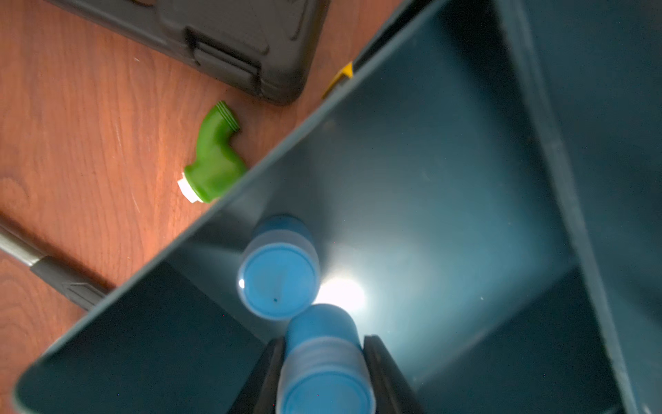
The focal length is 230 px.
Of pixel (381, 391) and pixel (452, 365), the one sitting further away is pixel (452, 365).
Looking through the camera, pixel (228, 397) is about 11.1 cm away.
The estimated distance from pixel (177, 201) to pixel (452, 365) is 23.3 cm.
In the comparison between pixel (340, 370) and pixel (468, 344), the closer to the camera is pixel (340, 370).
Pixel (493, 219) is at a depth of 13.6 cm.
The distance of pixel (468, 344) from pixel (381, 391) is about 13.6 cm.
The estimated depth of pixel (177, 201) from the camera is 18.2 cm.
